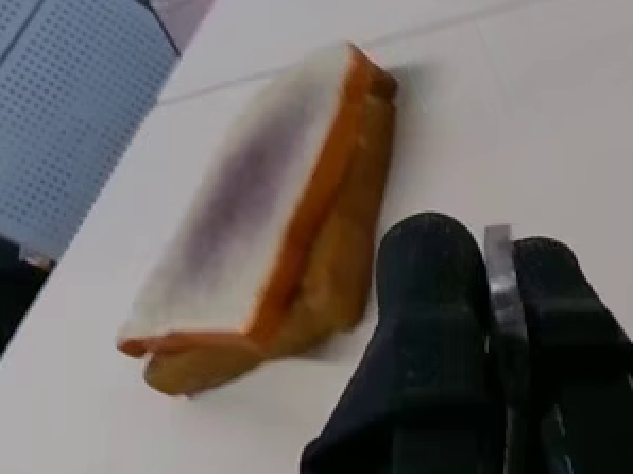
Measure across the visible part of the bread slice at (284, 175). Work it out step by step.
Physical size ≈ 12.9 cm
Edges: (190, 348), (353, 50)
Size in the image = √((353 - 190)² + (348 - 50)²) = 340 px
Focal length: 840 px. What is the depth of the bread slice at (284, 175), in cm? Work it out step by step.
Distance from the camera = focal length · physical size / size in the image = 840 · 12.9 / 340 = 31.9 cm
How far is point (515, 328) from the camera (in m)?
0.07
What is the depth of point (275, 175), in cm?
31.8
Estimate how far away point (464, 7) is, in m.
0.35
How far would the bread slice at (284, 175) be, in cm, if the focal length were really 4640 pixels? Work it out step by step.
Distance from the camera = focal length · physical size / size in the image = 4640 · 12.9 / 340 = 176.0 cm
